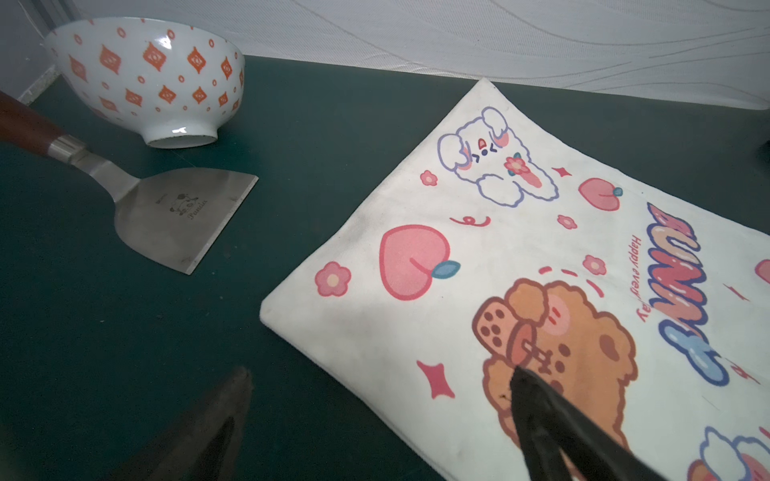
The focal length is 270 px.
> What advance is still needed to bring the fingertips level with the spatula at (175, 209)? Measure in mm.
Around 115 mm.
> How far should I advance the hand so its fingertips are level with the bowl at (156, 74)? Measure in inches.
Around 5.2 in.
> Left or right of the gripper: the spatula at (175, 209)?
Left.
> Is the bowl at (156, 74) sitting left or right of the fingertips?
Left.
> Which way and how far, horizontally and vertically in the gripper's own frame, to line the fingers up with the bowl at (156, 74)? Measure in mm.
142 mm left / 95 mm up.
